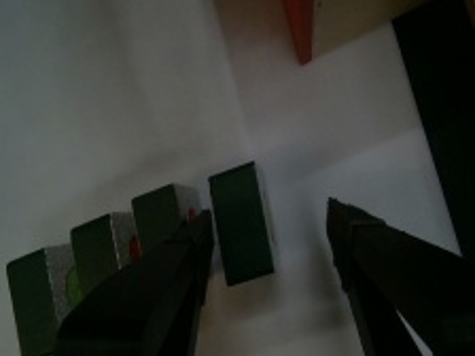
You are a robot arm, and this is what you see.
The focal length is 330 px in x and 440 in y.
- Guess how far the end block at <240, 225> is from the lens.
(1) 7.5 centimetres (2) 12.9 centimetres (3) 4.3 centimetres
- 2
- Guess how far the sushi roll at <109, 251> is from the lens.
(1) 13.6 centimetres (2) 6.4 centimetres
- 1
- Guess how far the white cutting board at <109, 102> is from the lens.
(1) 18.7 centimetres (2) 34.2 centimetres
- 1
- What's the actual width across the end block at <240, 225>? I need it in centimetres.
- 1.9 centimetres.
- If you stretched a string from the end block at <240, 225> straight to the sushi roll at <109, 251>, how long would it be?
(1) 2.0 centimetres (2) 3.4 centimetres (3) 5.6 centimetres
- 3
